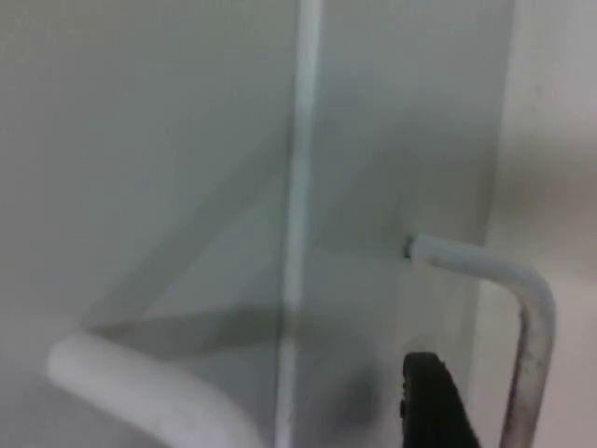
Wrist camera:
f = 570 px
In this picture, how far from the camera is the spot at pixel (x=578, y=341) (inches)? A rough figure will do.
Around 6 in.
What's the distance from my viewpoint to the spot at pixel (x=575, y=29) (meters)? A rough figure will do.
About 0.14 m from the camera.
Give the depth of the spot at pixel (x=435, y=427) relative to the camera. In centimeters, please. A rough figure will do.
The spot at pixel (x=435, y=427) sits about 9 cm away.
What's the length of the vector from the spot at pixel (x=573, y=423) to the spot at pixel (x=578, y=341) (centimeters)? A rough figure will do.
Close to 2 cm.
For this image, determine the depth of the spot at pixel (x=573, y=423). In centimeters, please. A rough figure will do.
I'd estimate 15 cm.
